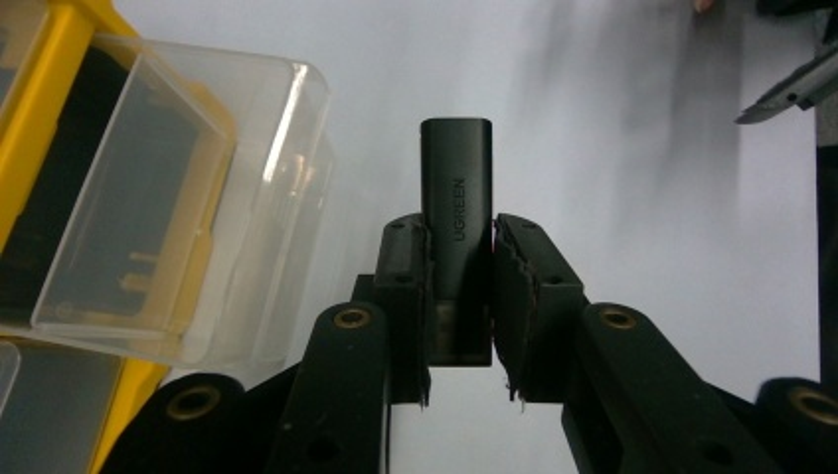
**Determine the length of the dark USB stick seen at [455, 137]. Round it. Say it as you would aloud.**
five centimetres

